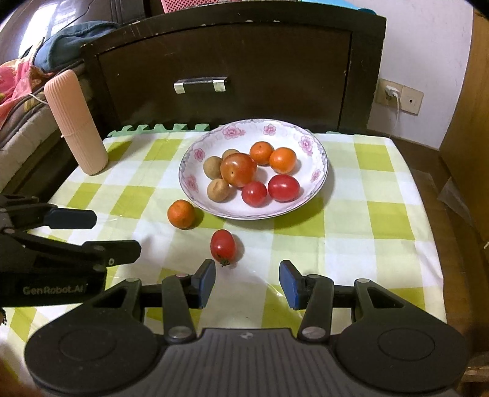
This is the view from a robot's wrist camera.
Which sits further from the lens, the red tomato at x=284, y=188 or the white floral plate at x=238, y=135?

Looks like the white floral plate.

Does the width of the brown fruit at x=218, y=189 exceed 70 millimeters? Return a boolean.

false

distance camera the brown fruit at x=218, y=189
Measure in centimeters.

25.2 centimeters or so.

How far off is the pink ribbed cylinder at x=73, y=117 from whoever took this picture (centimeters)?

It's about 24.9 centimeters away.

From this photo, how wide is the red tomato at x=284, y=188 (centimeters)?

About 3.4 centimeters.

